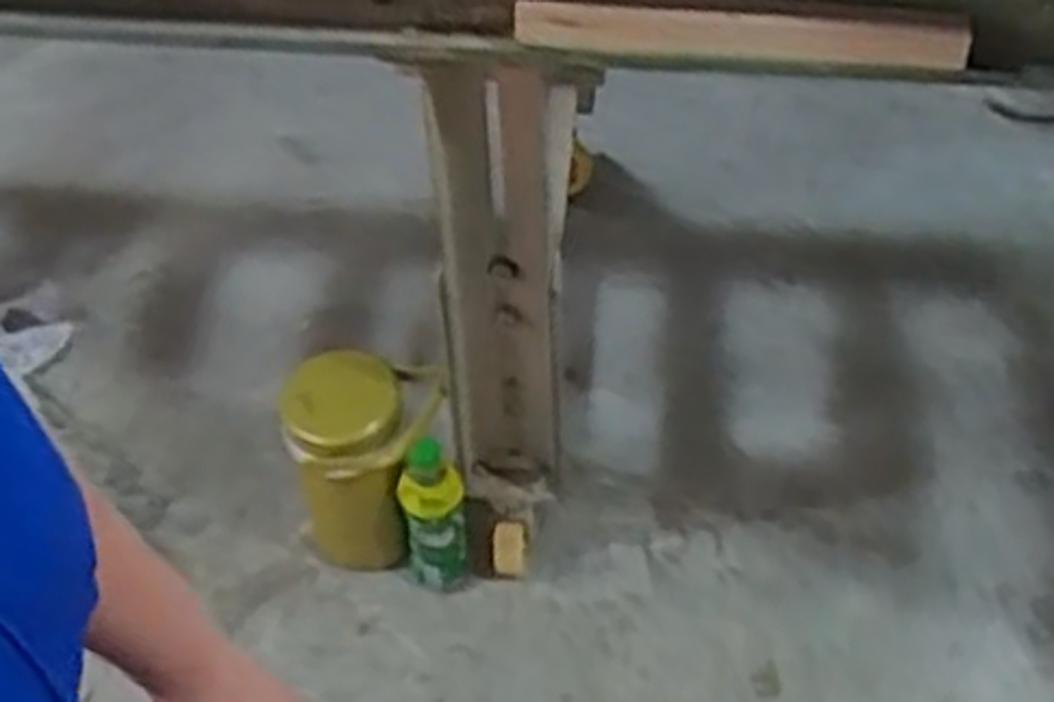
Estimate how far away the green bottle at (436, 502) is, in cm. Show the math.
Edge pixels: (422, 435), (443, 589)
Physical span ≈ 16.0 cm
Span in the image = √((443 - 422)² + (589 - 435)²) = 155 px
Focal length ≈ 1410 px
Distance = focal length × physical span / span in the image = 1410 × 16.0 / 155 = 145.5 cm
